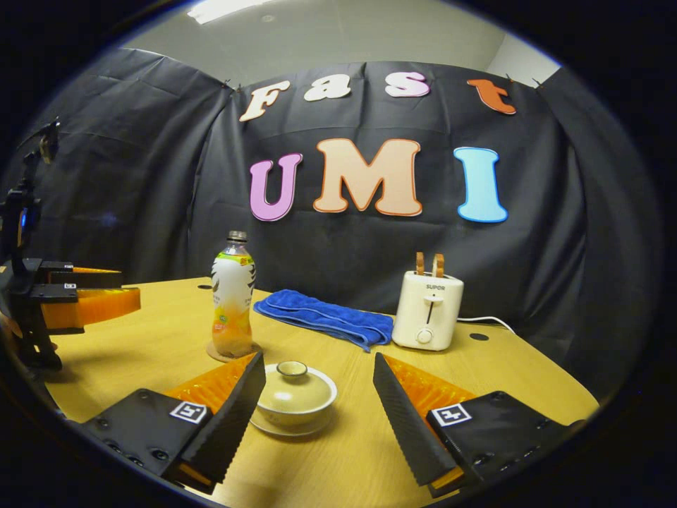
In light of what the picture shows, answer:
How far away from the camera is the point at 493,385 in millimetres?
247

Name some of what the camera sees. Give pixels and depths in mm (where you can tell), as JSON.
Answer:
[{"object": "blue towel", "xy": [319, 319], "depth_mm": 508}, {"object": "water bottle", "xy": [232, 296]}, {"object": "toaster", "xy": [427, 310], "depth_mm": 411}, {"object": "teacup", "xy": [296, 398], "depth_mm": 158}, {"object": "counter", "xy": [510, 374]}, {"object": "round coaster", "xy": [221, 352], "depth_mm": 290}]

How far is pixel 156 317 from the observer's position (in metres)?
0.379

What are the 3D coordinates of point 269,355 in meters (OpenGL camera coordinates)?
(-0.119, -0.199, -0.339)

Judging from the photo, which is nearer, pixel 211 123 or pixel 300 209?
pixel 300 209

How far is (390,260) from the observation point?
2.535 ft

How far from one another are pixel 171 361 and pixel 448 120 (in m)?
1.181

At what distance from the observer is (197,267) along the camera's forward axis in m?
1.033

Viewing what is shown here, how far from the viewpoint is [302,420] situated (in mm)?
150

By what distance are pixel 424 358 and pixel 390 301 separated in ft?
1.269

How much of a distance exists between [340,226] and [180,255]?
2.999 ft

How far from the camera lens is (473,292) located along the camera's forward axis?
0.609m

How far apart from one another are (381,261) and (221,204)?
0.859 m

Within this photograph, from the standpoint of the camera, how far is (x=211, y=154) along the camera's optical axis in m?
1.089

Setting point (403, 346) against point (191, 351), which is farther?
point (403, 346)

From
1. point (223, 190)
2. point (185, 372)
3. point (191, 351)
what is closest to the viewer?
point (185, 372)

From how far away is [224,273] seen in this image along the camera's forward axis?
0.908ft

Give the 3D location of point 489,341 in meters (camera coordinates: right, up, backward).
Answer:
(0.400, -0.254, -0.455)
